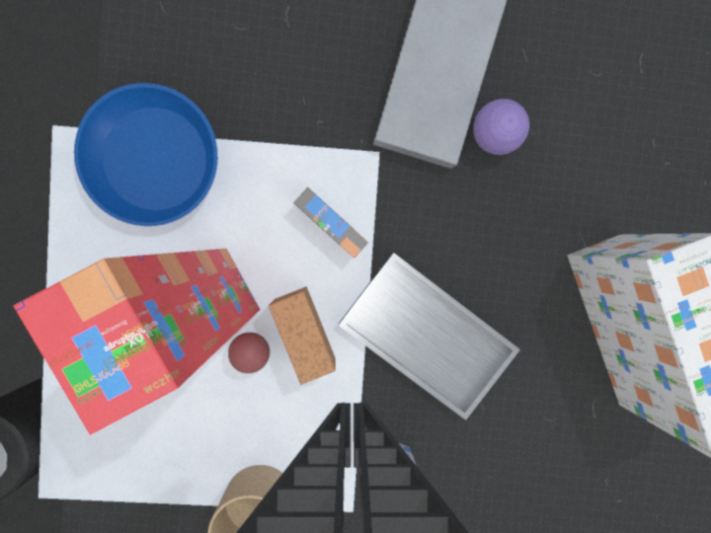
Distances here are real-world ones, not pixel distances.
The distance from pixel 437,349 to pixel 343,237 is 0.150m.
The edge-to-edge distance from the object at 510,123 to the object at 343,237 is 0.141m.
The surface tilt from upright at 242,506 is 90°.
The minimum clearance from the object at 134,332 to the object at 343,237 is 0.080m.
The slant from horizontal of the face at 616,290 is 90°.
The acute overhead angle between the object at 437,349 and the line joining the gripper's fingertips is 37°.
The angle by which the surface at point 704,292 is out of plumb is 90°.
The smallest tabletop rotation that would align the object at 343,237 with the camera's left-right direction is 42°.
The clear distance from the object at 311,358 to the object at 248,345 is 0.019m.
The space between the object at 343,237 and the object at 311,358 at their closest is 0.052m.
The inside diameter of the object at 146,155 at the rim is 0.123m.
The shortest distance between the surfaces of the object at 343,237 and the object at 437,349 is 0.027m.
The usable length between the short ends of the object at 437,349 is 0.149m.
